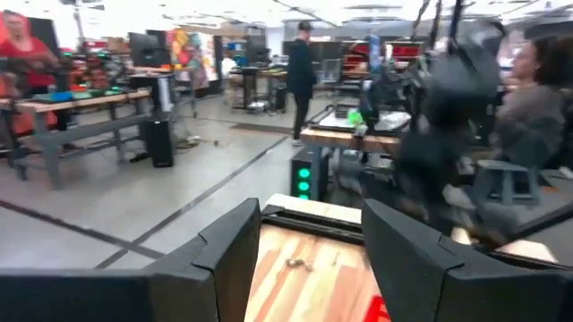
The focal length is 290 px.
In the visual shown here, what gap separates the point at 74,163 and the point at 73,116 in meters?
0.689

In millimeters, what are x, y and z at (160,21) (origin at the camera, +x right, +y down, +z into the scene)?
(-2376, -2654, 5350)

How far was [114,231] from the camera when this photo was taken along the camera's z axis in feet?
7.631

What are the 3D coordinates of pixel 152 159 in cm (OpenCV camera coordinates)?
(-172.3, -4.8, 366.8)

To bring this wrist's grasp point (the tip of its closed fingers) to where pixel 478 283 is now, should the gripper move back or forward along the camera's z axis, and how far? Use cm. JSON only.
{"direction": "back", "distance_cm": 5.8}

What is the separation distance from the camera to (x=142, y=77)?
12.809ft

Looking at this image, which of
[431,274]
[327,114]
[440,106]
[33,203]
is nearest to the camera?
[431,274]

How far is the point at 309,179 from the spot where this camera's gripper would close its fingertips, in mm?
2302

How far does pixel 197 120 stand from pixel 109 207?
3.583 metres

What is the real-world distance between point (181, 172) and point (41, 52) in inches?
86.15

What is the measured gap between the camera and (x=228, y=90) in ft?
21.798

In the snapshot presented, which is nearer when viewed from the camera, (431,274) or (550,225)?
(431,274)

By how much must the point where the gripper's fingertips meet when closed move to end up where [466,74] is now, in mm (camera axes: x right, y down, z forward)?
(166, -107, 176)

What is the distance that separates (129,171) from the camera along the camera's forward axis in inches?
138.57

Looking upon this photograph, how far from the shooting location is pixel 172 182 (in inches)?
127.64

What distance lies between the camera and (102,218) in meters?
2.499

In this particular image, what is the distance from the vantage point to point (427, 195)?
301 millimetres

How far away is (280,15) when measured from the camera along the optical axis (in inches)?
216.32

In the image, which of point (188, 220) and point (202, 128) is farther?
point (202, 128)

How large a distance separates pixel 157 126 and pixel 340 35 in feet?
11.723

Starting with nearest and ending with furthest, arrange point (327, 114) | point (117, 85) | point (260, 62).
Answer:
point (327, 114), point (117, 85), point (260, 62)

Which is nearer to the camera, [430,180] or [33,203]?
[430,180]

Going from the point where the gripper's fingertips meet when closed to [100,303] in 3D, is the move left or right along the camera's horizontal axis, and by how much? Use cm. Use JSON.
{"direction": "left", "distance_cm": 3.3}

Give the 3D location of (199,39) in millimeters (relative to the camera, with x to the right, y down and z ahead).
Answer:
(-1761, -2444, 5696)

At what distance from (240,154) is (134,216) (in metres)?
1.836

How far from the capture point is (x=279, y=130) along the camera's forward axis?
5385 mm

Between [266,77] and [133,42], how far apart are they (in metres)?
2.755
